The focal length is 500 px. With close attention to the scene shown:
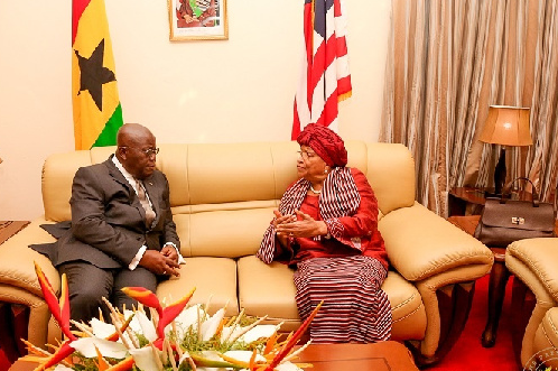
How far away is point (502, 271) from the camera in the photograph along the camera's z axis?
2.38m

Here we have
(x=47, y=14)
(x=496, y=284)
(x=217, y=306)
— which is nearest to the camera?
(x=217, y=306)

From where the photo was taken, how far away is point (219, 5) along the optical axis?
10.0 feet

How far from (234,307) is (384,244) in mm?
847

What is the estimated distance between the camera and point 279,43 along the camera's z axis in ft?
10.3

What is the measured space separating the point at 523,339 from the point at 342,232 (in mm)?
876

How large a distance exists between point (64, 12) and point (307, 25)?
4.86 feet

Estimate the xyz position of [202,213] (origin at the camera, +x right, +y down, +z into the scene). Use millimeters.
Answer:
(-404, 147, 2587)

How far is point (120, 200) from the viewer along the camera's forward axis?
7.34 feet

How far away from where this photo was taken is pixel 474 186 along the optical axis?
11.0ft

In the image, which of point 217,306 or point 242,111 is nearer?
point 217,306

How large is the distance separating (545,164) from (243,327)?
293 centimetres

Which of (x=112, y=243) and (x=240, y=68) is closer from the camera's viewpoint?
(x=112, y=243)

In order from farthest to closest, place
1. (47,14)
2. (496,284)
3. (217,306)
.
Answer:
1. (47,14)
2. (496,284)
3. (217,306)

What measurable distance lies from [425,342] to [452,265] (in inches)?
14.7

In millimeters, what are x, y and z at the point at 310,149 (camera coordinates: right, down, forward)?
(151, -170, 2376)

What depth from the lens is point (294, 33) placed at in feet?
10.3

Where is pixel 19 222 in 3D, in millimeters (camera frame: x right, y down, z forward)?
(-1447, 206, 2698)

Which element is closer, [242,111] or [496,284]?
[496,284]

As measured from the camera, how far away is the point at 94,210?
2147 millimetres

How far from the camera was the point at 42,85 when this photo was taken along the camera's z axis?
10.1ft

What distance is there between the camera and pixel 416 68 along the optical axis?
10.5ft

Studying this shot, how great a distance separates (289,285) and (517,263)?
1001 millimetres
